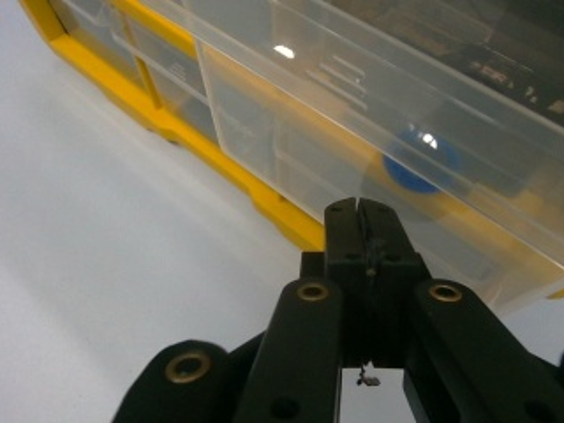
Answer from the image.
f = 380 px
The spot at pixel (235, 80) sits 18cm from the camera.
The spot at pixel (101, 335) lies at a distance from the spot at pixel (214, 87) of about 16cm.
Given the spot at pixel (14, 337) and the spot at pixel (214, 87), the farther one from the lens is the spot at pixel (14, 337).
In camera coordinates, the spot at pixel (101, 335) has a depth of 24cm.
